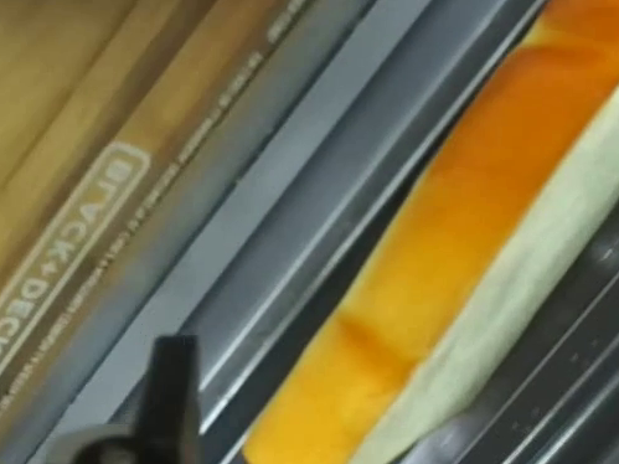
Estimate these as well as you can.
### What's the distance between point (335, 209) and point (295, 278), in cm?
1.8 cm.

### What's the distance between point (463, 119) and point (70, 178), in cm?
11.0 cm.

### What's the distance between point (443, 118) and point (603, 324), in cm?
12.1 cm.

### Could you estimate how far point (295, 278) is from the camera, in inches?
7.8 in.

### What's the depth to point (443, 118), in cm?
19.0 cm.

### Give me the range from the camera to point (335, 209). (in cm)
19.3 cm.

